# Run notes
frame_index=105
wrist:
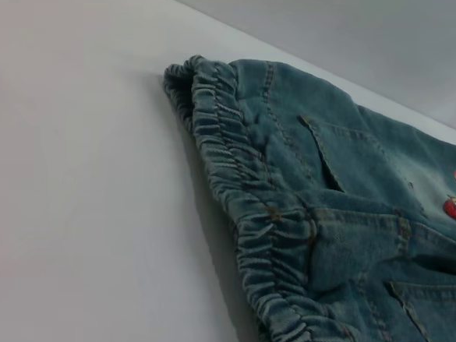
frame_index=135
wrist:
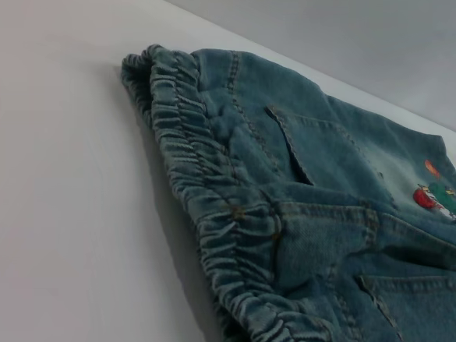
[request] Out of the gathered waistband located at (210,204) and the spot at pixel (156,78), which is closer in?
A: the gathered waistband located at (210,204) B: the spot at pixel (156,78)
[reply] A
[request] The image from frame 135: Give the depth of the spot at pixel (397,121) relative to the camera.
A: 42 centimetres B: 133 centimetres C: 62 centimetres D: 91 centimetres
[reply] C
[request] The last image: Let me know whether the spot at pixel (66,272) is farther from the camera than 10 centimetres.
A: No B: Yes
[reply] B
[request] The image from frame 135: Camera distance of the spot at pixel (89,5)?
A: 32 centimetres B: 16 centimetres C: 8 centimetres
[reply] A
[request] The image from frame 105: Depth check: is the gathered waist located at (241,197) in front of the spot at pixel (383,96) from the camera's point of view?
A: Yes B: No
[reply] A
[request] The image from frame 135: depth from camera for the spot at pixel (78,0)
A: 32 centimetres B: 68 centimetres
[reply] A
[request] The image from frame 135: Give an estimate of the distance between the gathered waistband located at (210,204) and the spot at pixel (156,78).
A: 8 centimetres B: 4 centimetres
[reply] A
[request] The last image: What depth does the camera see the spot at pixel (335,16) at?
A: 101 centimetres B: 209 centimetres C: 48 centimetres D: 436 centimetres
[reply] C
